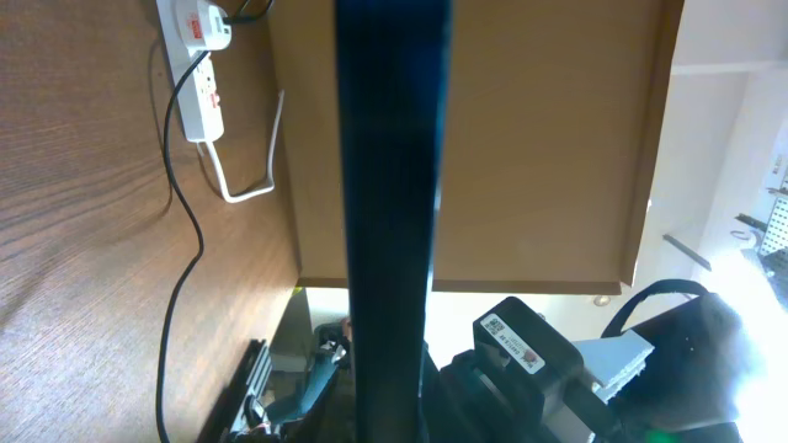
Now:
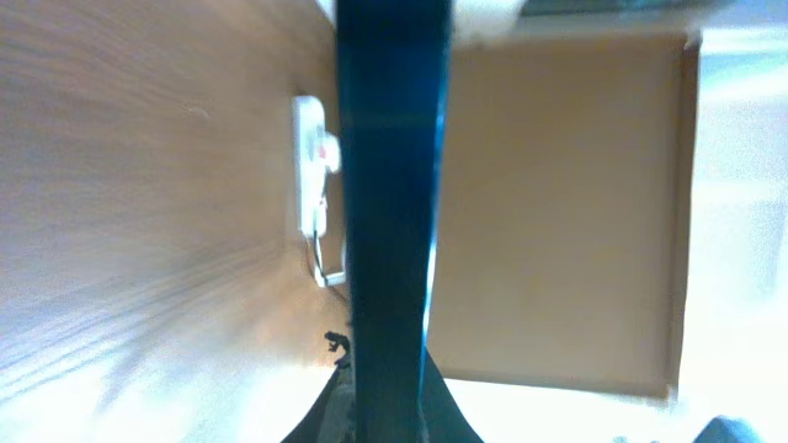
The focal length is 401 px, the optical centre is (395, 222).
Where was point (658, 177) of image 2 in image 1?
[634, 57]
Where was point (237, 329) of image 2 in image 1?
[72, 290]
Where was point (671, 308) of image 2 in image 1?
[633, 205]
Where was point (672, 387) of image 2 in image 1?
[626, 284]
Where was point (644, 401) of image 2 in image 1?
[592, 297]
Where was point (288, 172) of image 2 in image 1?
[146, 60]
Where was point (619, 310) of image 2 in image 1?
[580, 211]
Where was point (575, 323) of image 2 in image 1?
[533, 226]
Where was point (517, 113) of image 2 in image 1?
out of view
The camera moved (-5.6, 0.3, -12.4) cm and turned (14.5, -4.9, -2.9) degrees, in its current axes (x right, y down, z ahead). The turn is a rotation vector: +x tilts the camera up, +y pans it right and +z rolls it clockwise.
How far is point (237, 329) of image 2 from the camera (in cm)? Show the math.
In image 1: (72, 290)
Lens distortion: small
Without the rotation = (72, 290) rotated by (-14.5, 4.9, 2.9) degrees = (99, 377)
Shift in x = 99 - 237 = -138 px
Pixels from centre = 99 - 395 = -296 px
Depth = (focal length × move right - pixels from centre × move ahead) / shift = (401 × (-5.6) - (-296) × (-12.4)) / (-138) = (-2245.6 - 3670.4) / (-138) = -5916 / (-138) = 42.9 cm
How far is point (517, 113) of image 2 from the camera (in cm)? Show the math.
In image 1: out of view, so can't triangulate
Depth ≈ 95.3 cm
